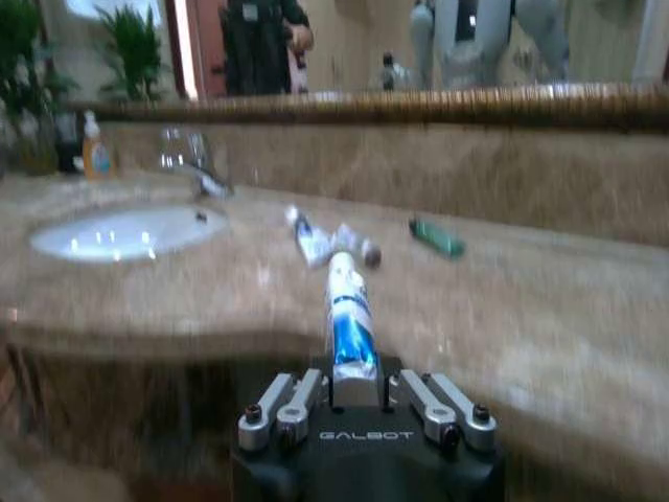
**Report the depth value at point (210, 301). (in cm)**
42.4

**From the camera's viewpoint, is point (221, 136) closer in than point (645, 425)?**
No.

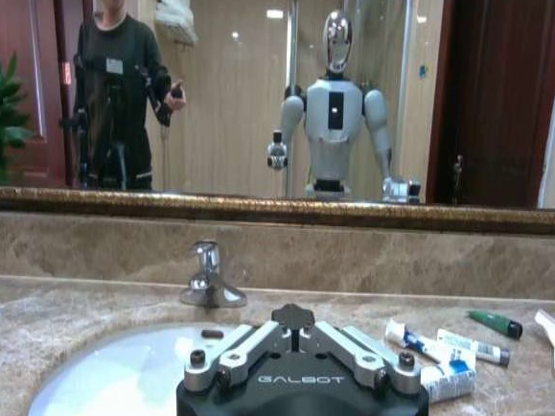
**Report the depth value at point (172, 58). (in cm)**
273.7

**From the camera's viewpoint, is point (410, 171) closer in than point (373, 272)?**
No.

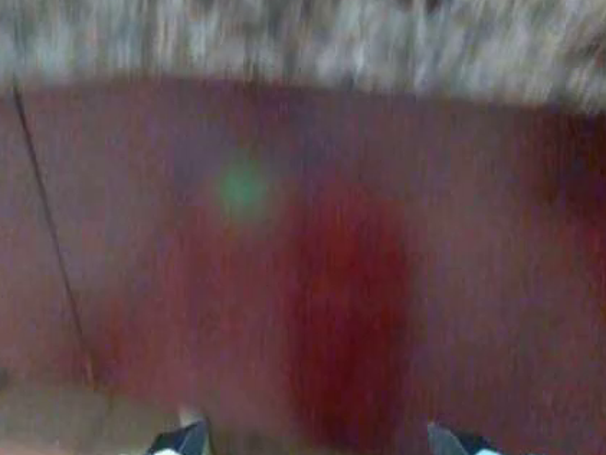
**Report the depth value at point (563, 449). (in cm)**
49.6

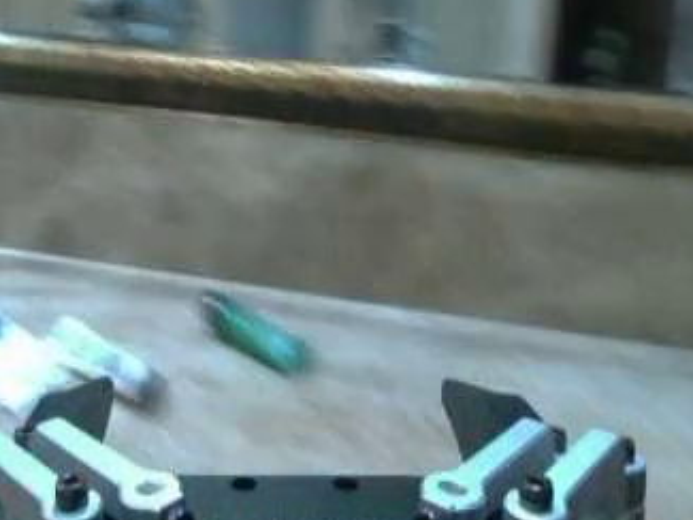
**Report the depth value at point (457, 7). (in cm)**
297.5

